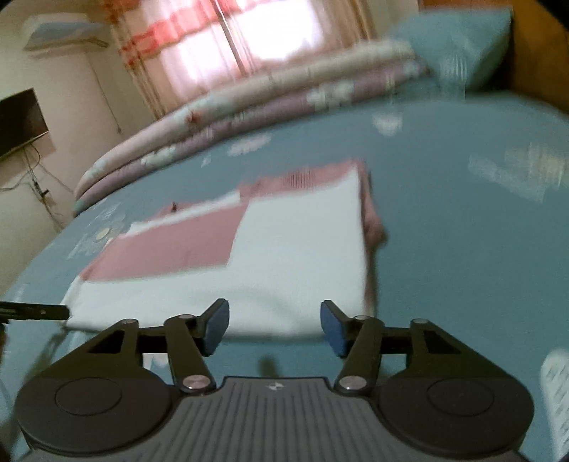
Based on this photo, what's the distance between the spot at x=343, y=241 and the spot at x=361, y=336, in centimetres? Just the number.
13.3
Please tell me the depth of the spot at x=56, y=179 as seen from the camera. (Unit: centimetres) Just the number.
146.4
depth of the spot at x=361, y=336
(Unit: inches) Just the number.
3.3
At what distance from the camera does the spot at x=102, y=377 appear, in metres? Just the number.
0.052
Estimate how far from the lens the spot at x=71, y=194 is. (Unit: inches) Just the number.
63.1
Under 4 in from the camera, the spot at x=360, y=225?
No
